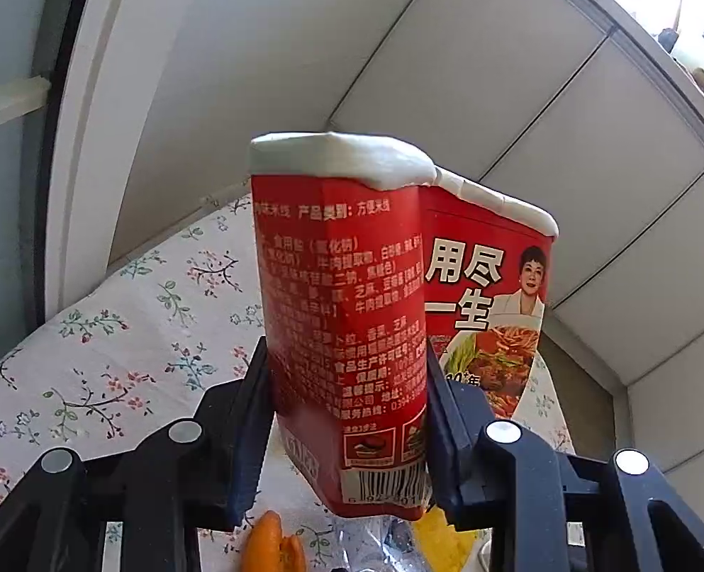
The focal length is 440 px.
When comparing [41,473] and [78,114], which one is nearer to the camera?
[41,473]

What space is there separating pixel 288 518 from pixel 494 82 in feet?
3.070

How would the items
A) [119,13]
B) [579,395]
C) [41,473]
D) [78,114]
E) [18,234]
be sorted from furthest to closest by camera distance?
[579,395] > [18,234] > [78,114] > [119,13] > [41,473]

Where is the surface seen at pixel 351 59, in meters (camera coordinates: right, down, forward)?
(-0.001, -0.489, 0.857)

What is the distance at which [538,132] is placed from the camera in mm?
898

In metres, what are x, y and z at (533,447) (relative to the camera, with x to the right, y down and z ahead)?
(0.034, 0.031, 0.074)

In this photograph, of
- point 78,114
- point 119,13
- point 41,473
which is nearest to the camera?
point 41,473

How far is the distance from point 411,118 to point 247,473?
1.036 meters

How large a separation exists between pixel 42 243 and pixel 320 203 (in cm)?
24.4

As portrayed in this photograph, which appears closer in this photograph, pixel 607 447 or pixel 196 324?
pixel 196 324

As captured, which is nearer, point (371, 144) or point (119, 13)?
point (371, 144)

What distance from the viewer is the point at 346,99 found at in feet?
3.396

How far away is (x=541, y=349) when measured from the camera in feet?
3.729

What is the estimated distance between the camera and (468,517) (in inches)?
2.67

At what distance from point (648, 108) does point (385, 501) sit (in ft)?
3.397

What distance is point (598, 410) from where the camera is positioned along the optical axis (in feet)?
3.696

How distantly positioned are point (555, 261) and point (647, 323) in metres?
0.351

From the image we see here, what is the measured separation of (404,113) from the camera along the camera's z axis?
100.0 cm

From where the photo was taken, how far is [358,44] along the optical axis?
2.677 feet

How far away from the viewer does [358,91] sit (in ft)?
3.319

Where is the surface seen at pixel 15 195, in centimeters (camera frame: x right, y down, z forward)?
(-19.8, -4.7, 19.7)

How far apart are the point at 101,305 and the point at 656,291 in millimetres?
1213

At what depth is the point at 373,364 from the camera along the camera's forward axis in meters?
0.083
